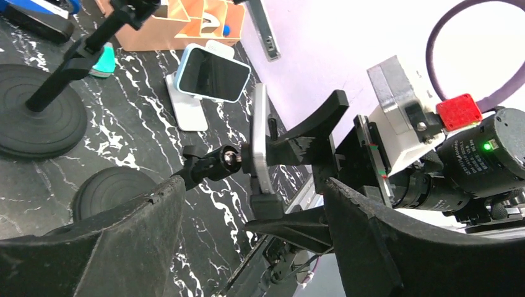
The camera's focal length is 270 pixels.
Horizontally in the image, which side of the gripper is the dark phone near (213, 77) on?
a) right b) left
b) left
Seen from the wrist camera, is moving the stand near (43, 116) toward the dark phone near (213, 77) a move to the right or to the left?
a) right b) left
a) right
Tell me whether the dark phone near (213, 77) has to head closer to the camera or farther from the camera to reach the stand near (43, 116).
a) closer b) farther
a) closer
